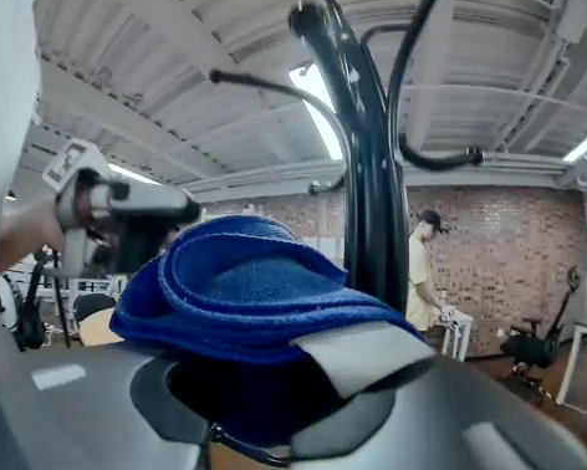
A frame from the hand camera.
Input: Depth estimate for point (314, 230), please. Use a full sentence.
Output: Point (314, 230) has a depth from the camera of 2682 millimeters.
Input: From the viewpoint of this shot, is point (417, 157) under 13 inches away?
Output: yes
